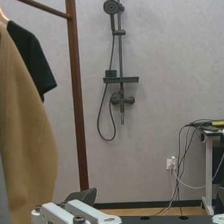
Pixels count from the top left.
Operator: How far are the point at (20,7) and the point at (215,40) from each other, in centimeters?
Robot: 155.1cm
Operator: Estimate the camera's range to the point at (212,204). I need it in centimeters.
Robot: 187.6cm
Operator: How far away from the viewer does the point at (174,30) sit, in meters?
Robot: 2.086m
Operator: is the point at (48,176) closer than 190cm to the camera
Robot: yep
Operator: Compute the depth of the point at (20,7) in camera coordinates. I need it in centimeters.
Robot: 220.9cm
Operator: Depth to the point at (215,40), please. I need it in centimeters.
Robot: 205.2cm
